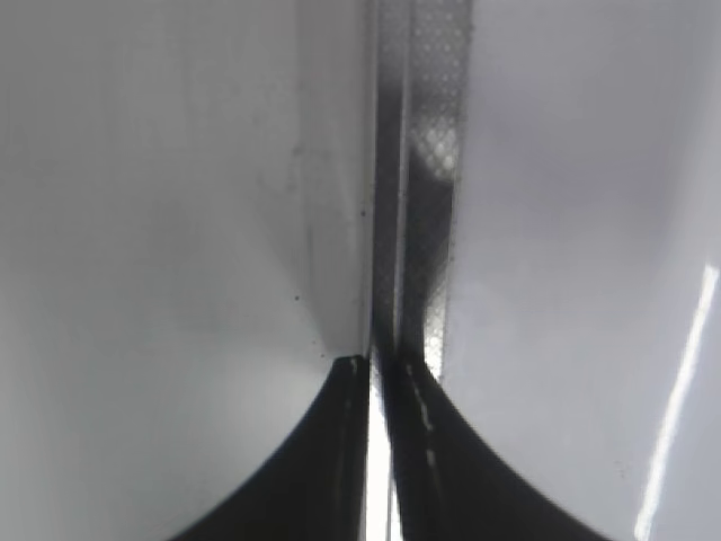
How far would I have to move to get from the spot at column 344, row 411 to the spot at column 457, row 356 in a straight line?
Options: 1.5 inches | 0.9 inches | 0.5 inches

1.5 inches

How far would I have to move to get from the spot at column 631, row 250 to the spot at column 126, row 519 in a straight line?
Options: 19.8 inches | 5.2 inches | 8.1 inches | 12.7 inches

5.2 inches

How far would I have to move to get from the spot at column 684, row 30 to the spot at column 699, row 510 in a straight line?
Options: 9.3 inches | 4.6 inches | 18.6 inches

4.6 inches

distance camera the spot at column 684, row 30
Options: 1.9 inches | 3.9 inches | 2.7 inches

3.9 inches

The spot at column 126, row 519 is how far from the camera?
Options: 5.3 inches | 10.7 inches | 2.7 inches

5.3 inches

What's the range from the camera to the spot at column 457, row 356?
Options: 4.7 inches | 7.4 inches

4.7 inches

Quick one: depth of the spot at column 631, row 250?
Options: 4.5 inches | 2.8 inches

4.5 inches

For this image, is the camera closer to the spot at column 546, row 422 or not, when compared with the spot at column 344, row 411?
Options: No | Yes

No

